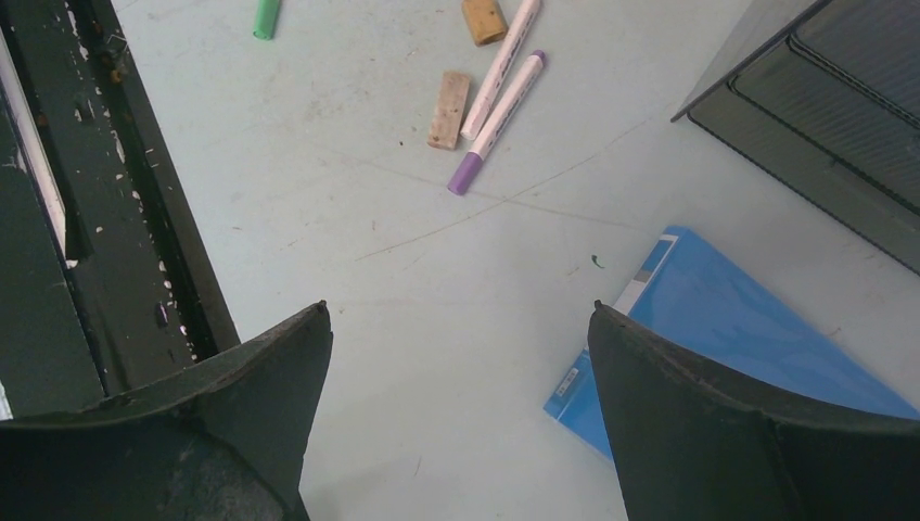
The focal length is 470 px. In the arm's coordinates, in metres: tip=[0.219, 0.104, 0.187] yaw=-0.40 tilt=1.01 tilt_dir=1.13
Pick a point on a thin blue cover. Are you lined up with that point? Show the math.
Thin blue cover: pixel (691, 297)
Spot straight below the gripper: (445, 314)
Gap right in the picture: about 0.167 m
Gap up in the picture: about 0.010 m
Picture right, in the arm's axes = (cos(yaw), sin(yaw)) = (cos(-0.40), sin(-0.40)) = (0.921, -0.389)
Picture up, in the arm's axes = (-sin(yaw), cos(yaw)) = (0.389, 0.921)
Move = gap right * picture right + gap up * picture up = 0.167 * (0.921, -0.389) + 0.010 * (0.389, 0.921) = (0.158, -0.056) m
Target = tip + move = (0.219, 0.104) + (0.158, -0.056) = (0.377, 0.048) m
Length of the move = sqrt(0.158^2 + (-0.056)^2) = 0.168 m
Lined up (within 0.02 m)? 0.168 >= 0.02, so no
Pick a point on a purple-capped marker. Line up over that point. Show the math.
Purple-capped marker: pixel (468, 168)
Spot straight below the gripper: (445, 314)
Gap right in the picture: about 0.015 m
Gap up in the picture: about 0.101 m
Picture right, in the arm's axes = (cos(yaw), sin(yaw)) = (cos(-0.40), sin(-0.40)) = (0.921, -0.389)
Picture up, in the arm's axes = (-sin(yaw), cos(yaw)) = (0.389, 0.921)
Move = gap right * picture right + gap up * picture up = 0.015 * (0.921, -0.389) + 0.101 * (0.389, 0.921) = (0.053, 0.087) m
Target = tip + move = (0.219, 0.104) + (0.053, 0.087) = (0.272, 0.191) m
Length of the move = sqrt(0.053^2 + 0.087^2) = 0.102 m
Lined up to begin with (within 0.02 m)? 0.102 >= 0.02, so no
